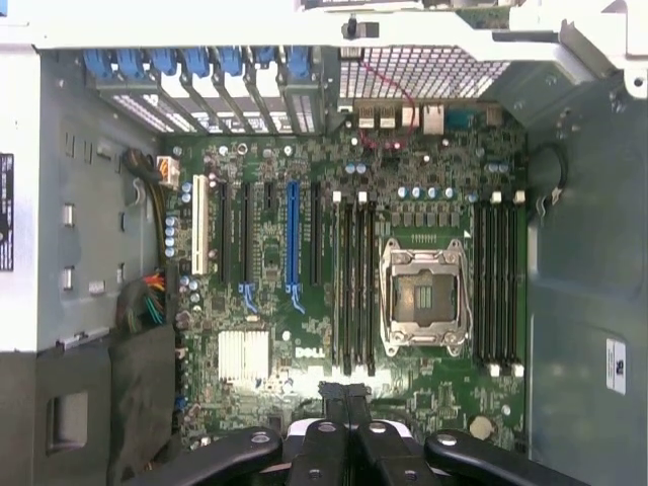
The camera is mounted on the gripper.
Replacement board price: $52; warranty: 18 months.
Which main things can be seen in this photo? Motherboard, CPU socket, memory slots, expansion slots, heatsink, cables, metal case, gripper
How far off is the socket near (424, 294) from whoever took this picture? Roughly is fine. 35 centimeters
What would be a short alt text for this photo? Robot gripper over an open computer case
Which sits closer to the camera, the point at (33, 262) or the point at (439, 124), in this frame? the point at (33, 262)
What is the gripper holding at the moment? Nothing
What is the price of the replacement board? $52
